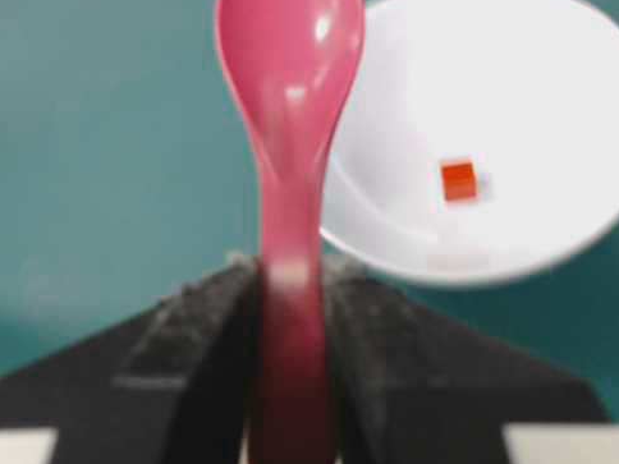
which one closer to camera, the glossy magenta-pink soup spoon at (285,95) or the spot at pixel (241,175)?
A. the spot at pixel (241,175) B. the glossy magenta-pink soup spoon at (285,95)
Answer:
B.
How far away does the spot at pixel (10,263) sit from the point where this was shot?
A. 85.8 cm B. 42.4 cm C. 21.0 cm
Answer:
B.
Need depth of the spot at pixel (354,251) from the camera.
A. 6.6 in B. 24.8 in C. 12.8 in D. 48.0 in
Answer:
C.
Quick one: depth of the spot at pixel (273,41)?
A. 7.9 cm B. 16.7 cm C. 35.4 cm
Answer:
B.
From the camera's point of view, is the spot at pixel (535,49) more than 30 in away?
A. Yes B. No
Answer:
B.
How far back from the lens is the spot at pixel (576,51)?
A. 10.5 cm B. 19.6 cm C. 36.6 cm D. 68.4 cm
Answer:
C.
